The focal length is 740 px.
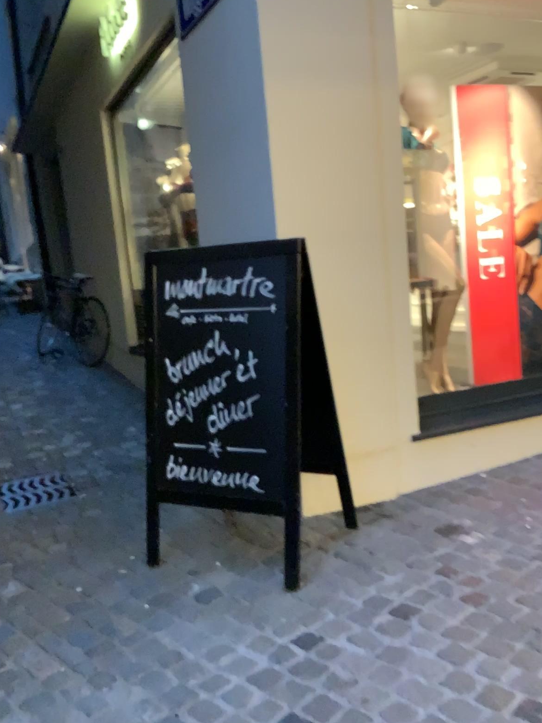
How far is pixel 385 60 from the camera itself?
325 cm

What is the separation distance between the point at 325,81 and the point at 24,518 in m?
2.41

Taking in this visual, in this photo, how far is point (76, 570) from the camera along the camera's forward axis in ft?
9.58

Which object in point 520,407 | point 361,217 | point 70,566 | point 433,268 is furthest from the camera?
point 433,268

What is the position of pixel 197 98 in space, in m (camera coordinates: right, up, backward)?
(-0.38, 1.35, -3.87)

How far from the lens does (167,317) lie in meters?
2.89

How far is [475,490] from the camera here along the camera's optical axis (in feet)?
11.3

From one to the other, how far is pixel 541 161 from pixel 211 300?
2.88 meters

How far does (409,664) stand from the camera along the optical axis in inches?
82.2

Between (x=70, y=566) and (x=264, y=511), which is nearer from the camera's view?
(x=264, y=511)

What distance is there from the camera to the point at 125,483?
154 inches

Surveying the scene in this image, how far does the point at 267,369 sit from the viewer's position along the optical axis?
2.64 metres

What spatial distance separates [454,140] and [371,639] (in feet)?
10.4

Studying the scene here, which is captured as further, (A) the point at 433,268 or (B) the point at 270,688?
(A) the point at 433,268

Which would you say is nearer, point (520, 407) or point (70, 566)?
point (70, 566)

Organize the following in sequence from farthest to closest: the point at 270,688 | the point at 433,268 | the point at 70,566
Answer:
the point at 433,268, the point at 70,566, the point at 270,688

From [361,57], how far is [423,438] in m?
1.74

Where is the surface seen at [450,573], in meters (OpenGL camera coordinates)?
(0.64, -0.75, -2.62)

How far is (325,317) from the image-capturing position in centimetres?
323

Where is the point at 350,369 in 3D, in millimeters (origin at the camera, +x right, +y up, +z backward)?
(354, -35, -3309)

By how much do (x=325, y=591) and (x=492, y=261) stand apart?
2.72 meters

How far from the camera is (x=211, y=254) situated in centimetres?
279

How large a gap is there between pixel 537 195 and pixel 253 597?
3.30 m
